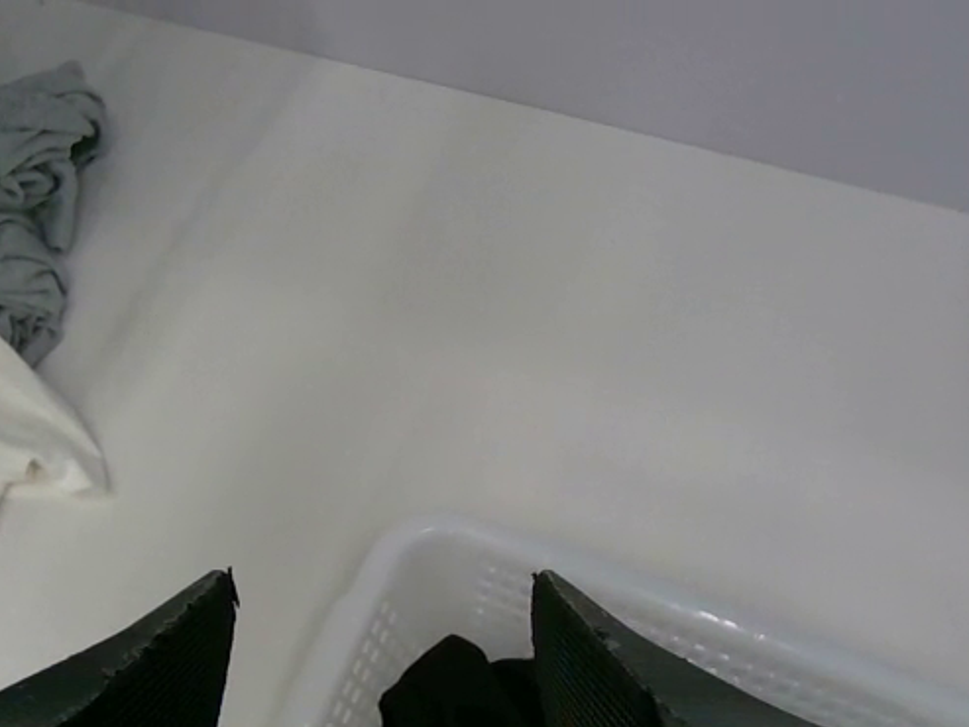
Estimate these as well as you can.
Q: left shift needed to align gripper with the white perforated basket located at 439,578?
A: No.
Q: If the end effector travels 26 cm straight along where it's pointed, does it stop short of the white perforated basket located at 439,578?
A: No.
